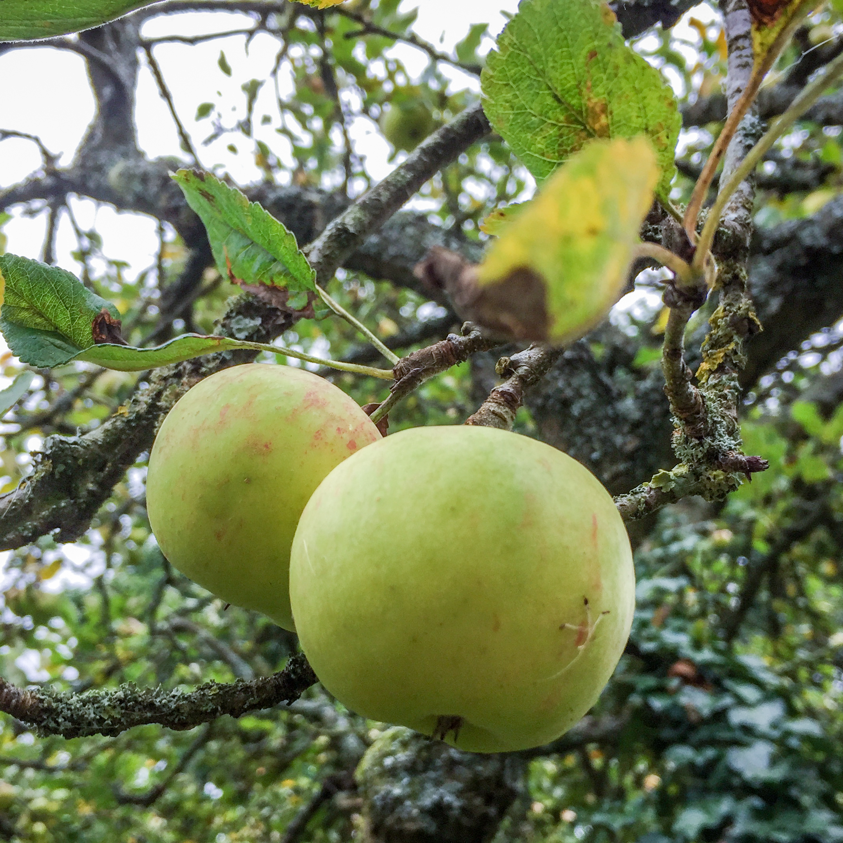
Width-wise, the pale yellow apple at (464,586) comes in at 7.4 centimeters.
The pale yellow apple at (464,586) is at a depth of 18.6 centimeters.
